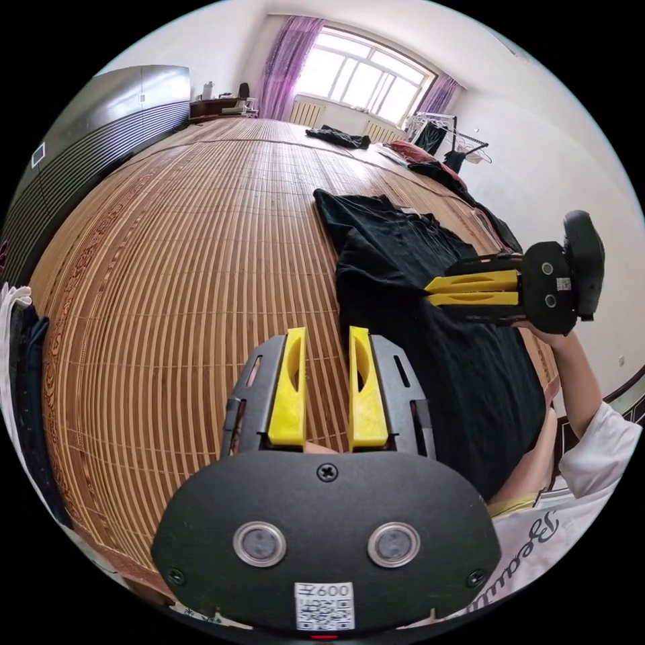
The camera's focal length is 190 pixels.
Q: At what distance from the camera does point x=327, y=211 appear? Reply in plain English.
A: The camera is 15.3 inches from point x=327, y=211.
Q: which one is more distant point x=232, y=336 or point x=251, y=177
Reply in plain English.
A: I'd go with point x=251, y=177.
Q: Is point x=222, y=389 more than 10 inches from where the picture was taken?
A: no
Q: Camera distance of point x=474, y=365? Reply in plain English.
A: Point x=474, y=365 sits about 12.7 inches away.
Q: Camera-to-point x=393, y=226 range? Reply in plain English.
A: Looks like 18.1 inches.
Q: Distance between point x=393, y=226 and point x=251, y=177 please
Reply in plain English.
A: Around 16.2 inches, point to point.
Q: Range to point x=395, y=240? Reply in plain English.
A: Depth: 16.8 inches.
